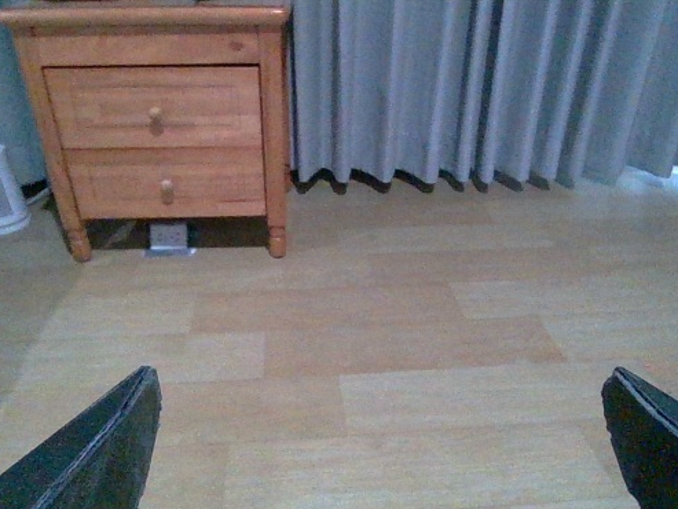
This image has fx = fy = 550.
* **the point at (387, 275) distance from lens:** 1.173 metres
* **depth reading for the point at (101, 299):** 1.068 metres
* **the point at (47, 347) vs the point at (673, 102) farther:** the point at (673, 102)
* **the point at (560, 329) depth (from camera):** 1.031 metres
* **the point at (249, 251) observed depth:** 1.240 metres
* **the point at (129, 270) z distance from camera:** 1.156 metres
